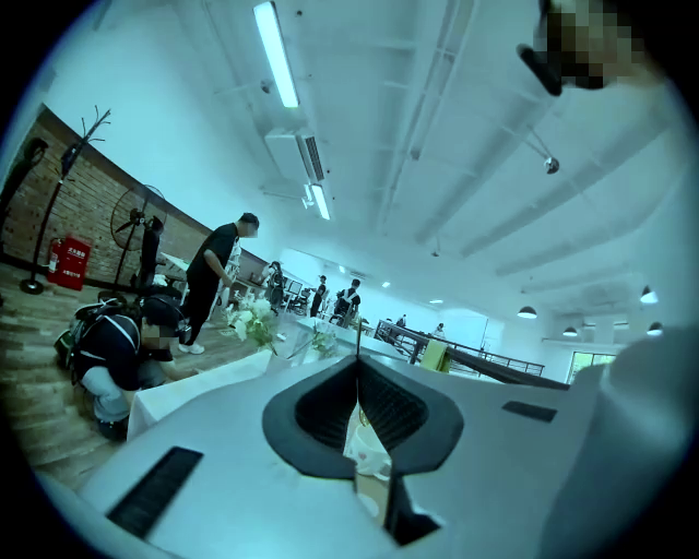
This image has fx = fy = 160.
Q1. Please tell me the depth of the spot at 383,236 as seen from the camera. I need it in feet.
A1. Roughly 15.5 feet.

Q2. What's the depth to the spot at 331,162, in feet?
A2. Roughly 8.9 feet.

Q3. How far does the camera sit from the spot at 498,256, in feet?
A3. Roughly 11.8 feet.

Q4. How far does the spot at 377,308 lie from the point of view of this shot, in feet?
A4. Roughly 17.2 feet.

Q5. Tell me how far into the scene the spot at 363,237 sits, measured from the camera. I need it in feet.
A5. Roughly 15.7 feet.

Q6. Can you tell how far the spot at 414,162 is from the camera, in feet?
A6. Roughly 7.3 feet.

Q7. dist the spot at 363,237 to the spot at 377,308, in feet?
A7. Roughly 7.6 feet.

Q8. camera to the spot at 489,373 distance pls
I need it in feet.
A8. Roughly 2.1 feet.

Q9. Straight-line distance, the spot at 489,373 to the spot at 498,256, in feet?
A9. Roughly 15.0 feet.

